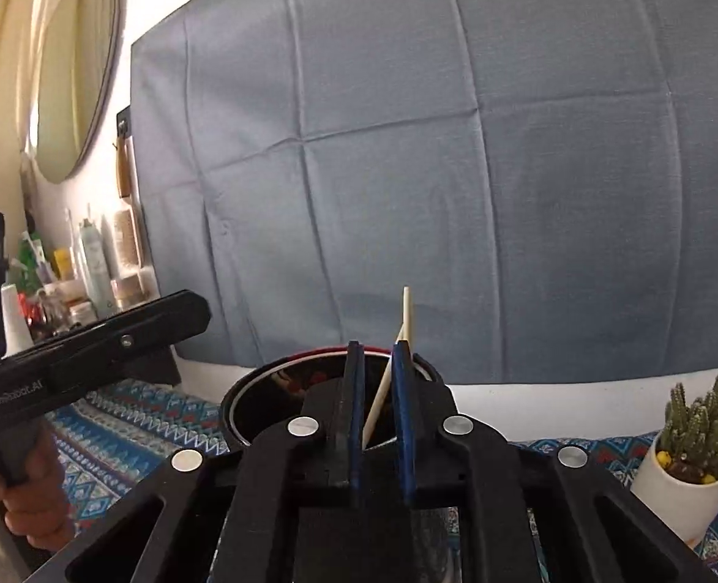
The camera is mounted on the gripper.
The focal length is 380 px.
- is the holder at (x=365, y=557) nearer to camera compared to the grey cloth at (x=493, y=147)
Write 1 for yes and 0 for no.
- 1
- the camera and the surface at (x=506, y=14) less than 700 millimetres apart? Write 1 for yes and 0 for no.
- 1
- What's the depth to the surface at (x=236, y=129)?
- 46.2 centimetres
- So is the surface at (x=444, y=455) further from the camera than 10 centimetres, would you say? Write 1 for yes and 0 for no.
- 0
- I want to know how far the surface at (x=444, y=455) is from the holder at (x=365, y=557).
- 11.4 centimetres
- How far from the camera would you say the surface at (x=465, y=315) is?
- 40.6 centimetres
